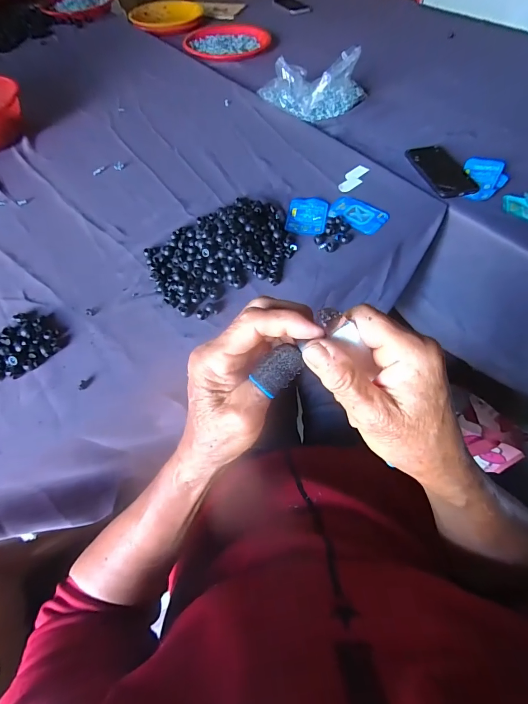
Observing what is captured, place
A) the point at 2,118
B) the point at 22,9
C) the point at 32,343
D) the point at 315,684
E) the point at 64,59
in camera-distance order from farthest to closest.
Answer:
1. the point at 22,9
2. the point at 64,59
3. the point at 2,118
4. the point at 32,343
5. the point at 315,684

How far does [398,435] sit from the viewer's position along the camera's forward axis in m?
0.199

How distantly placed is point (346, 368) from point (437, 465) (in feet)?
0.247

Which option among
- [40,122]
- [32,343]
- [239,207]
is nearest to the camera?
[32,343]

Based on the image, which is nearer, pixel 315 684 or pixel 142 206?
pixel 315 684

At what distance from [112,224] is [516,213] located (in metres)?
0.692

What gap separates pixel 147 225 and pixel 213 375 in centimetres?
50.8

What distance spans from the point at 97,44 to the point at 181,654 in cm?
156.9

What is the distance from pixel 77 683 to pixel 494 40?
176.2 cm

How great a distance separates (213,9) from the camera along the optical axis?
4.504 feet

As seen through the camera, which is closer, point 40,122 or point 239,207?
point 239,207

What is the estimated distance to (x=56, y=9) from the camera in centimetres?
131.7

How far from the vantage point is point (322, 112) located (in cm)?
82.7

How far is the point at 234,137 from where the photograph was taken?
2.609 ft

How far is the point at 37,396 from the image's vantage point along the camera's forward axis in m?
0.457

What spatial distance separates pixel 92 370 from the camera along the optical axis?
0.472 metres

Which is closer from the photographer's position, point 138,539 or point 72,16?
point 138,539

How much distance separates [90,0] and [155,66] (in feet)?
2.365

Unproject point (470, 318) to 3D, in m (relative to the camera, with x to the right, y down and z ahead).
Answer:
(0.411, -0.068, 0.720)

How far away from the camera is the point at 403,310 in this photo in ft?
2.802

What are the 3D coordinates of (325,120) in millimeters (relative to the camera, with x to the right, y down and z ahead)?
(142, -531, 832)

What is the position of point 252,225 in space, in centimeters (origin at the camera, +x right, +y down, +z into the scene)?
(-1.8, -20.0, 57.6)

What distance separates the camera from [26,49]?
117.3 cm
